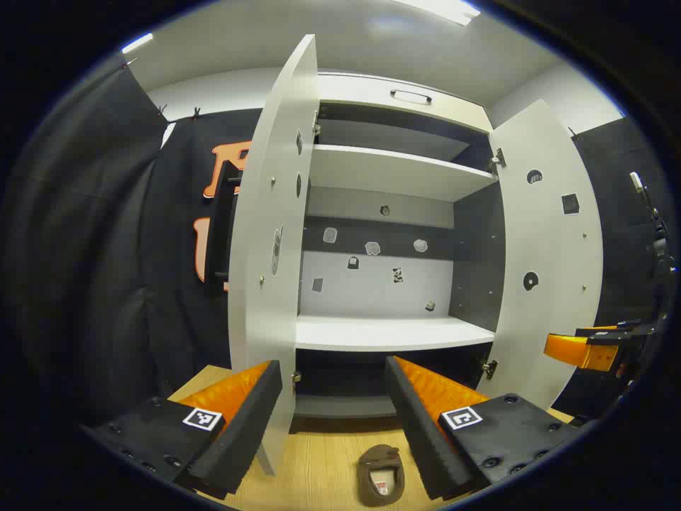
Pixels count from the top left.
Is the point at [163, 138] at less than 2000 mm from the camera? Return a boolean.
true
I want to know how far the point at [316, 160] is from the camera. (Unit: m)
Approximately 0.586 m.
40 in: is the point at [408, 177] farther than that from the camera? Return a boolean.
false
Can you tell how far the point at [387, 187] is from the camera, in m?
It's about 0.756 m away.
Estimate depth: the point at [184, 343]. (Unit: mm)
Depth: 789 mm.
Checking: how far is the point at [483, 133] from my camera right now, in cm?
It's 52.6 cm away.
